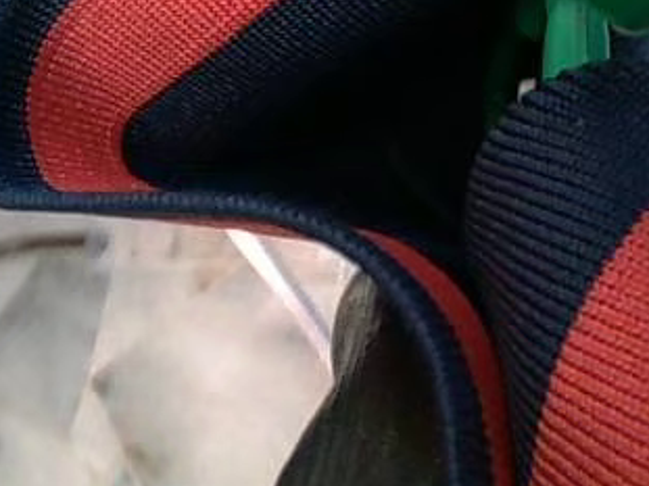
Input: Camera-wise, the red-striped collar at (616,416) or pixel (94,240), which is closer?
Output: the red-striped collar at (616,416)
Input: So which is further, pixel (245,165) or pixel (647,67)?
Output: pixel (245,165)
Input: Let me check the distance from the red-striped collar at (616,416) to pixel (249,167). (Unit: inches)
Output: approximately 1.8 in
